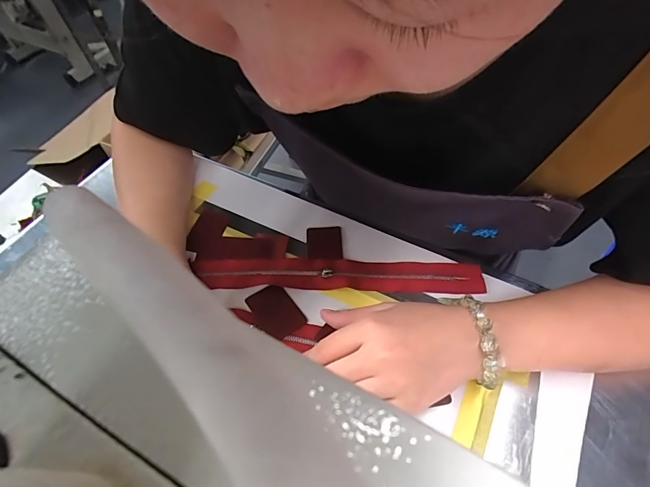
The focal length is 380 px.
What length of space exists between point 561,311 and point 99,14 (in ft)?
6.07

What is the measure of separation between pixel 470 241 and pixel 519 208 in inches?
3.36

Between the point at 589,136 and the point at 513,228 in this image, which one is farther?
the point at 513,228

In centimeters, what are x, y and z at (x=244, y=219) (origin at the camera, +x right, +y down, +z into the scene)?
(-8.4, -2.6, 39.8)

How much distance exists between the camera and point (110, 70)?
6.702 feet

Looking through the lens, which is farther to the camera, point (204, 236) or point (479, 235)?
point (204, 236)

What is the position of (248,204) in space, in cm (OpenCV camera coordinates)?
(-8.6, -4.3, 42.1)

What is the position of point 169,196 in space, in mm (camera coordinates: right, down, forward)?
(-155, -47, 376)

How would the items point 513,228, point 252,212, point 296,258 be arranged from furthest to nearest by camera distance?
point 252,212 > point 296,258 > point 513,228

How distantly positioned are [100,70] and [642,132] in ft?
7.87

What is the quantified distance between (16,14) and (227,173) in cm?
212.6

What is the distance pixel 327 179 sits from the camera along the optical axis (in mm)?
336

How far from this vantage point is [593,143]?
7.87 inches

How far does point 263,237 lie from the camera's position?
385 mm

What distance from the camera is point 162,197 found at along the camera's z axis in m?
0.37

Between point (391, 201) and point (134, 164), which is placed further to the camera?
point (134, 164)

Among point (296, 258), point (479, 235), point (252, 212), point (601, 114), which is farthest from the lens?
point (252, 212)

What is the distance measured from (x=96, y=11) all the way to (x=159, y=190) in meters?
1.54

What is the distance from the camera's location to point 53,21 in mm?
1813

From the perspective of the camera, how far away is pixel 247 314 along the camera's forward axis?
13.02 inches

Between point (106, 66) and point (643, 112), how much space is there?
2.45 metres

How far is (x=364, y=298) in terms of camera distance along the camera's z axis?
342mm

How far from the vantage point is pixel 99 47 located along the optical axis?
6.699 feet
